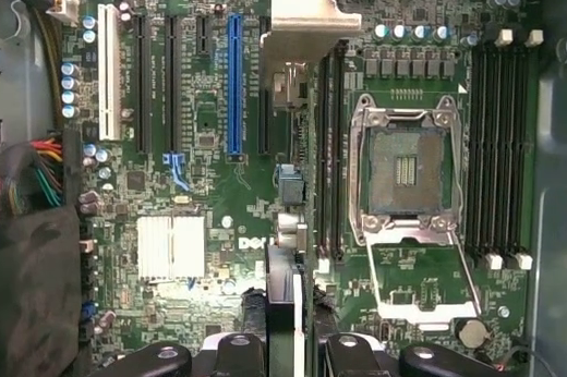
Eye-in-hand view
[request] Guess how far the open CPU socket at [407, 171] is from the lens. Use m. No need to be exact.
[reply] 0.29 m
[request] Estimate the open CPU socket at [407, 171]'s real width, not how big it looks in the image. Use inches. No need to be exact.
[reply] 3 in
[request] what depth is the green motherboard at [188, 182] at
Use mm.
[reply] 290 mm
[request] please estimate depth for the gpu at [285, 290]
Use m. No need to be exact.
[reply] 0.14 m
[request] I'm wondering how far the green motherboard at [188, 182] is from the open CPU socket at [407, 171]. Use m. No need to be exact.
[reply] 0.15 m
